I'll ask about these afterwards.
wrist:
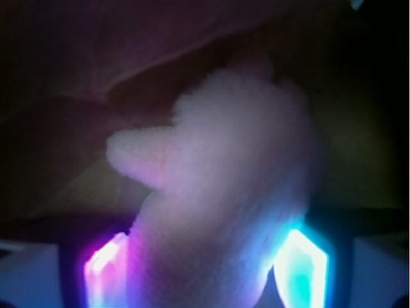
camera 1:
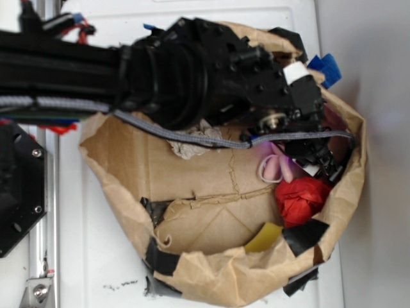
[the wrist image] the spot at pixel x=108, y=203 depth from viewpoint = 83 millimetres.
